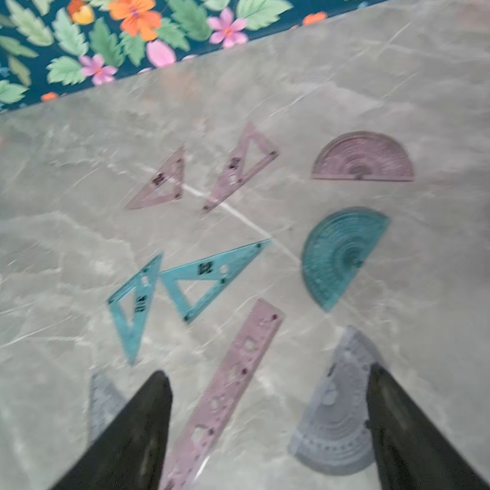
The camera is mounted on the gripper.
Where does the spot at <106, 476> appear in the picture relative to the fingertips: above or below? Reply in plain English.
In the picture, the spot at <106, 476> is below the fingertips.
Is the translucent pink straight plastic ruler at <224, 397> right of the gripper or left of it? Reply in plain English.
Easy: left.
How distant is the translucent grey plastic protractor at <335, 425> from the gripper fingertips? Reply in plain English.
Something like 18.3 cm.
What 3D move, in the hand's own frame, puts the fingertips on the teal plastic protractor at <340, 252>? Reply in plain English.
Shift 7.3 cm right, 7.6 cm down and 18.3 cm forward.
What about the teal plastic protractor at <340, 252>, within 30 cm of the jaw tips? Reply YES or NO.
YES
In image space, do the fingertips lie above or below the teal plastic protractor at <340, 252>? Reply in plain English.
In the image, the fingertips are below the teal plastic protractor at <340, 252>.
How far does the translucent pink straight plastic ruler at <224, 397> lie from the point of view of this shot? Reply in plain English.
That's 26.7 cm.
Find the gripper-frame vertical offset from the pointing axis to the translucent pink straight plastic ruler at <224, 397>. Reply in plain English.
Looks like 16.6 cm down.
